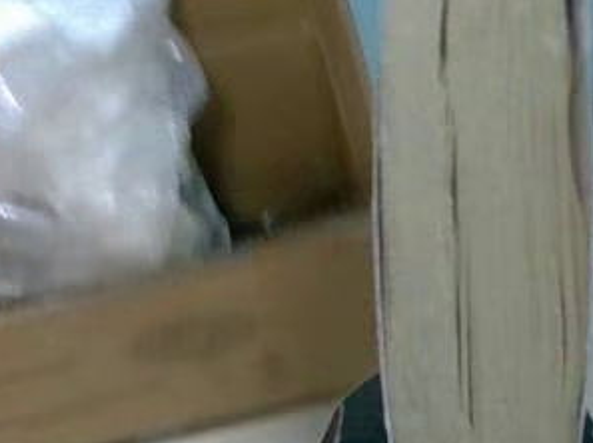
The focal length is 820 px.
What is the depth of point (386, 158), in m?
0.070
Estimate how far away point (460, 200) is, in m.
0.068
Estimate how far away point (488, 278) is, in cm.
6.8
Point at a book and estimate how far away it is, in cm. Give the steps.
Position in the image: (486, 188)
Edge pixels: (380, 317), (586, 317)
Size in pixels = 586 − 380 = 206 px
True size ≈ 1.7 cm
Depth = focal length × true size ÷ size in pixels = 820 × 1.7 ÷ 206 = 6.8 cm
